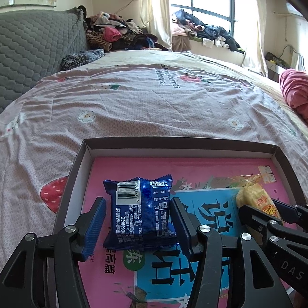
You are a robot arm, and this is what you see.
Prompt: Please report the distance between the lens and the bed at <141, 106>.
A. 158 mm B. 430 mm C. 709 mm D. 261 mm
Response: D

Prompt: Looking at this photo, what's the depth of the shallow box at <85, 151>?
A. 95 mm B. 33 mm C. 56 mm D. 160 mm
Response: D

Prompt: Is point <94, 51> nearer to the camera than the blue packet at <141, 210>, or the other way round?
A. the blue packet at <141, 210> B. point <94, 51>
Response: A

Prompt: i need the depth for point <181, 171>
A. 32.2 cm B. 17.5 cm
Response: B

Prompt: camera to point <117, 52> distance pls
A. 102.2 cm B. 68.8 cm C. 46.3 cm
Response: A

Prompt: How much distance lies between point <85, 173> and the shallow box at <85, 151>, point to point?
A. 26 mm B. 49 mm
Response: A

